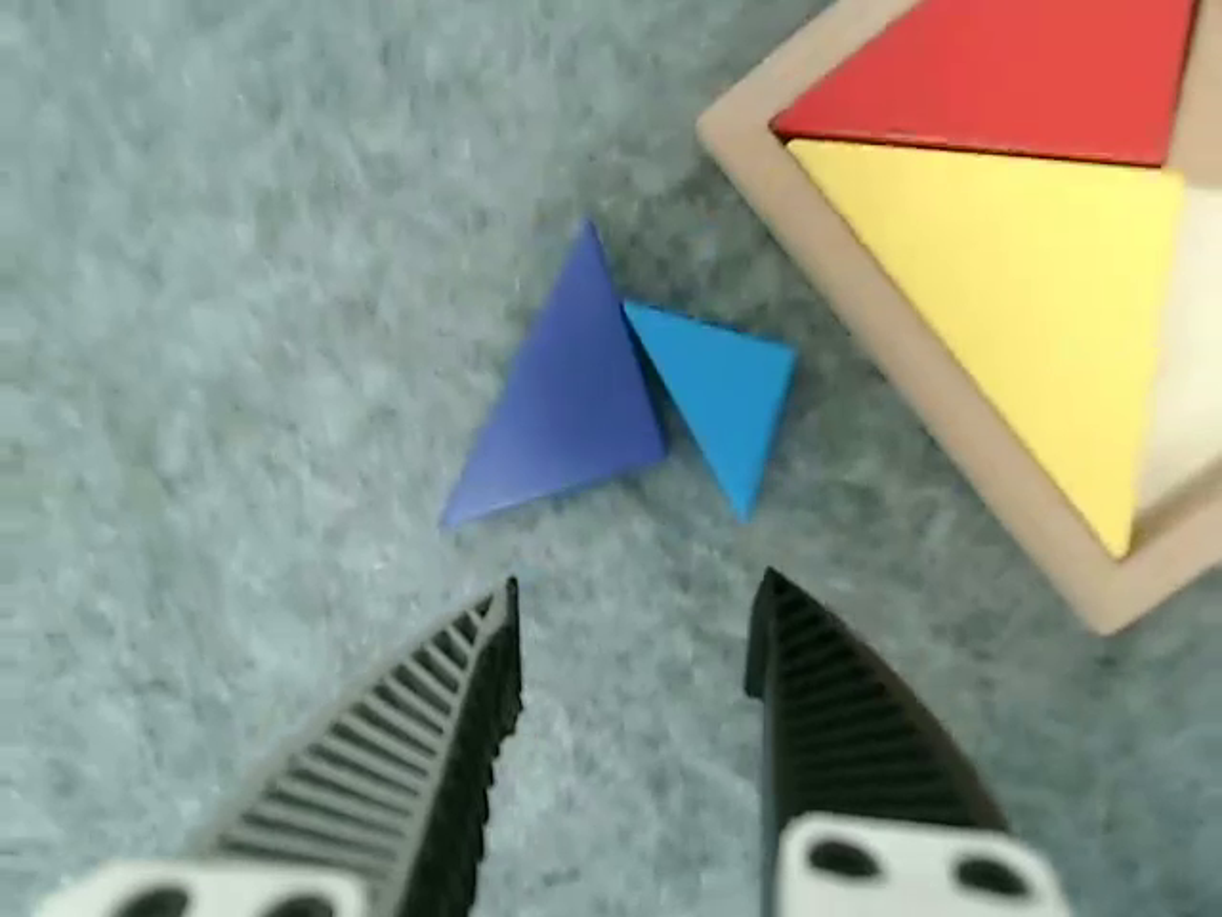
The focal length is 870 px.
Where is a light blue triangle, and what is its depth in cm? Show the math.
Pixel: (728, 377)
Opposite edges: (680, 414), (794, 351)
Apparent size = √((794 - 680)² + (414 - 351)²) = 130 px
Physical size ≈ 2.3 cm
Depth = focal length · physical size / apparent size = 870 · 2.3 / 130 = 15.4 cm
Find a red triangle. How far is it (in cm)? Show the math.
Pixel: (1037, 77)
Opposite edges: (847, 59), (1179, 83)
Apparent size = √((1179 - 847)² + (83 - 59)²) = 333 px
Physical size ≈ 5.5 cm
Depth = focal length · physical size / apparent size = 870 · 5.5 / 333 = 14.4 cm
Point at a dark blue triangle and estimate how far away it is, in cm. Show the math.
Pixel: (569, 425)
Opposite edges: (511, 370), (663, 442)
Apparent size = √((663 - 511)² + (442 - 370)²) = 168 px
Physical size ≈ 3.1 cm
Depth = focal length · physical size / apparent size = 870 · 3.1 / 168 = 16.1 cm
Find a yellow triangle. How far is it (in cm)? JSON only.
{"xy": [1033, 262], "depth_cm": 15.1}
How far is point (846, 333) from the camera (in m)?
0.16
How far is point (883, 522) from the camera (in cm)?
16.3
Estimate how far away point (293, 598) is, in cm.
17.4
